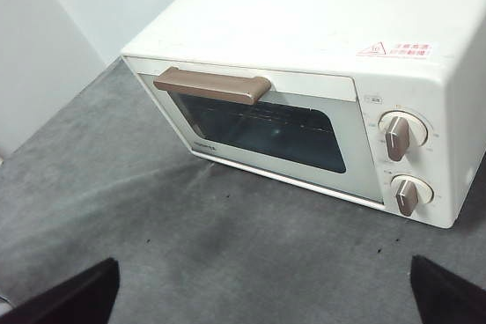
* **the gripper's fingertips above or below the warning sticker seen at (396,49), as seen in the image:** Below
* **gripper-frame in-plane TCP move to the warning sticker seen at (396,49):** Right 9.2 cm / up 5.2 cm
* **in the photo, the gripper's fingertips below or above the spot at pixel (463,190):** Below
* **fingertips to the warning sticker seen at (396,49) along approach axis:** 18.7 cm
